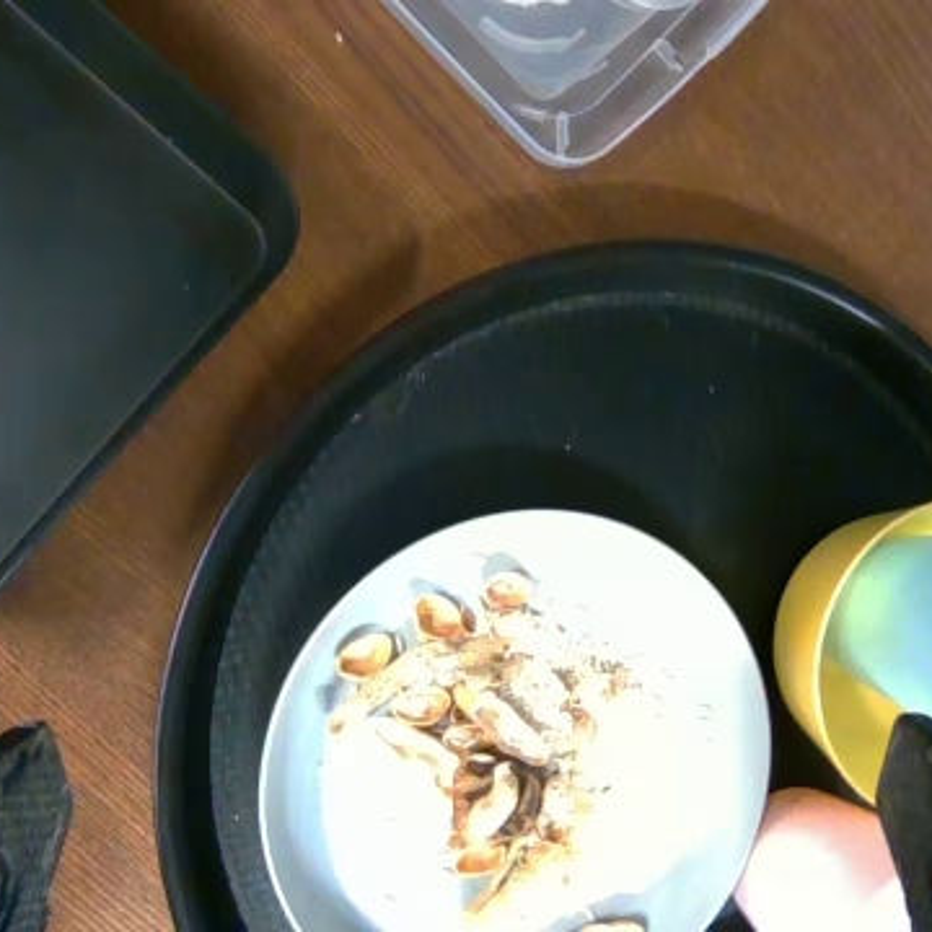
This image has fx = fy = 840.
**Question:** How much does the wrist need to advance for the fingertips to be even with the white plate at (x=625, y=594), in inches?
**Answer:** 7.5 in

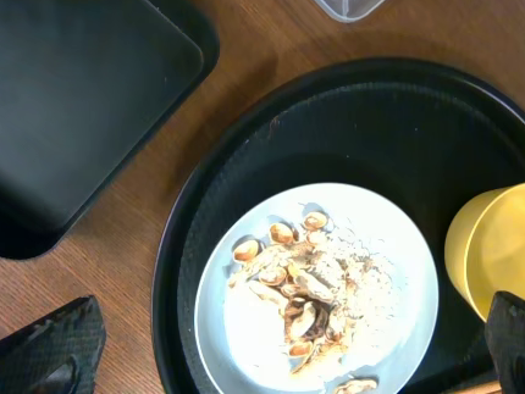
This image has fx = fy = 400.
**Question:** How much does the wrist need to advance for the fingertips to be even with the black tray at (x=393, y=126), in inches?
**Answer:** 9.1 in

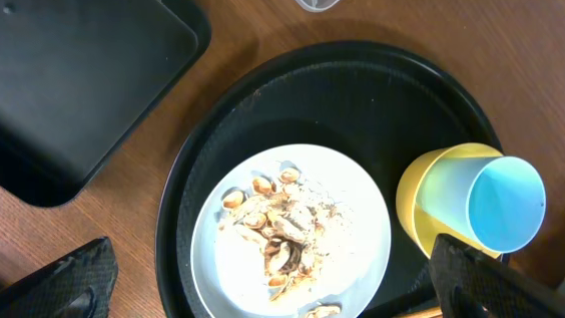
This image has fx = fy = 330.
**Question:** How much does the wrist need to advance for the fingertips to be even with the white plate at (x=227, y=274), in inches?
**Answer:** 5.5 in

